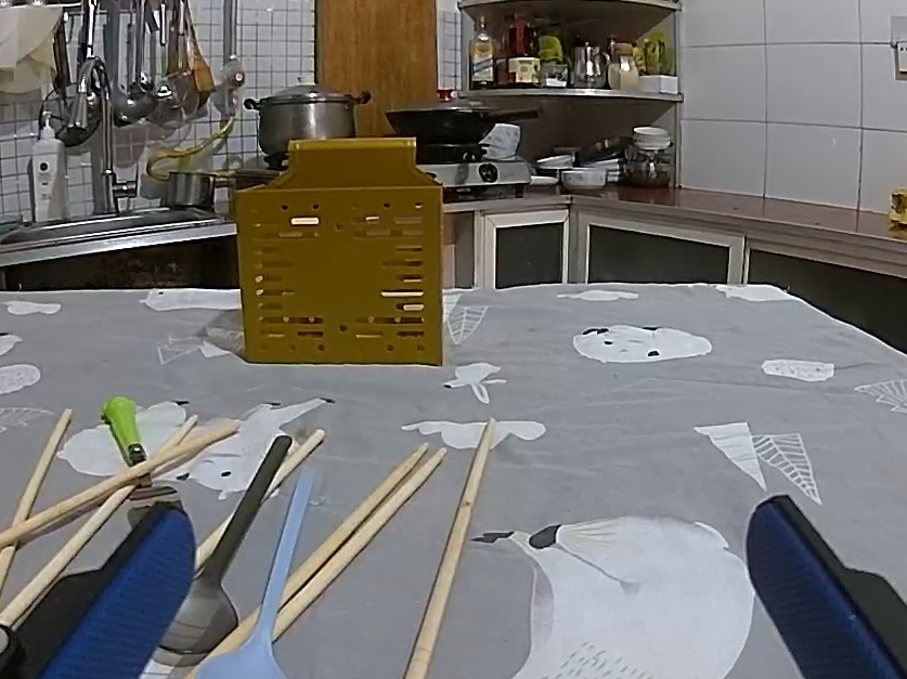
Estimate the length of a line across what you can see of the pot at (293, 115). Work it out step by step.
True span ≈ 24.7 cm
Edge pixels: (258, 130), (356, 105)
Apparent span = √((356 − 258)² + (130 − 105)²) = 101 px
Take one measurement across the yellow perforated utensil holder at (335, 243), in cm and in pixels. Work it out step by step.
True span ≈ 14.9 cm
Edge pixels: (238, 252), (440, 250)
Apparent span = √((440 − 238)² + (252 − 250)²) = 202 px
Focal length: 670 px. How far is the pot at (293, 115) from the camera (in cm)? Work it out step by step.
Depth = focal length × true span / apparent span = 670 × 24.7 / 101 = 163.9 cm
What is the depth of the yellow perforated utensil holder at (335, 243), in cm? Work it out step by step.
Depth = focal length × true span / apparent span = 670 × 14.9 / 202 = 49.4 cm
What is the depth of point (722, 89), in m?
1.966
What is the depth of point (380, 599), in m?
0.230
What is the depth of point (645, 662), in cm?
19.4
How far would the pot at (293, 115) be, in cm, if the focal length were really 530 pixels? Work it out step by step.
Depth = focal length × true span / apparent span = 530 × 24.7 / 101 = 129.6 cm
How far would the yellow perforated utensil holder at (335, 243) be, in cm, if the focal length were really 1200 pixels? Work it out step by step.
Depth = focal length × true span / apparent span = 1200 × 14.9 / 202 = 88.5 cm
